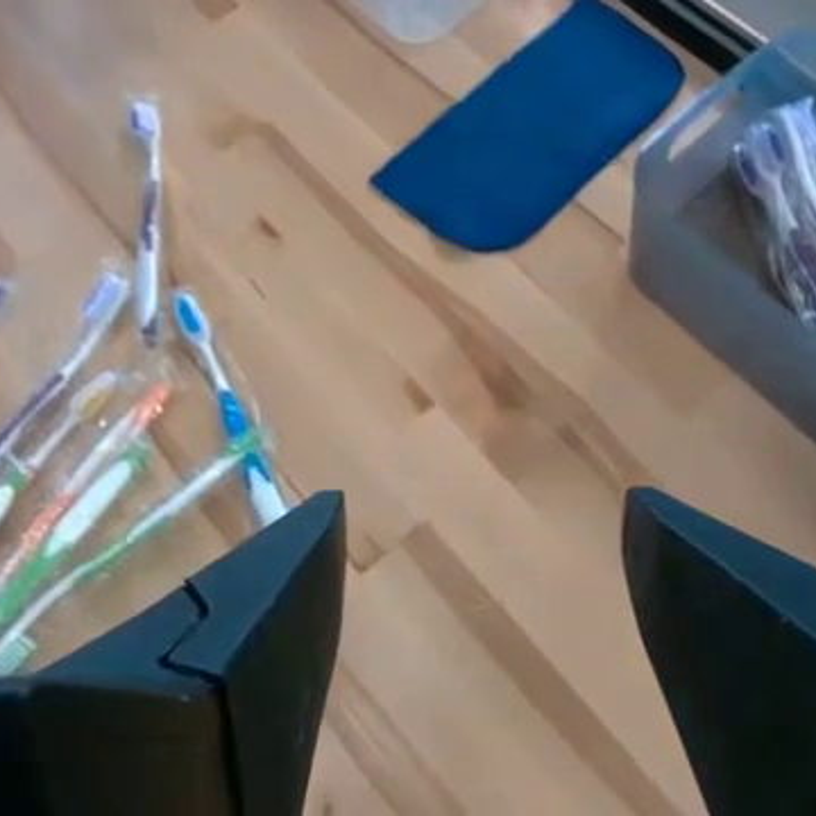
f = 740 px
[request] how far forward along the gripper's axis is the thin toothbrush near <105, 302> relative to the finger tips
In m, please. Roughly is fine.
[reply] 0.33 meters.
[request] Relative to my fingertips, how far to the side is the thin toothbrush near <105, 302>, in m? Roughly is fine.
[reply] 0.20 meters to the left.
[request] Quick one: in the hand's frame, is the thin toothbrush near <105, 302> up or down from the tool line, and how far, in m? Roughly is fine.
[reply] 0.04 meters down.
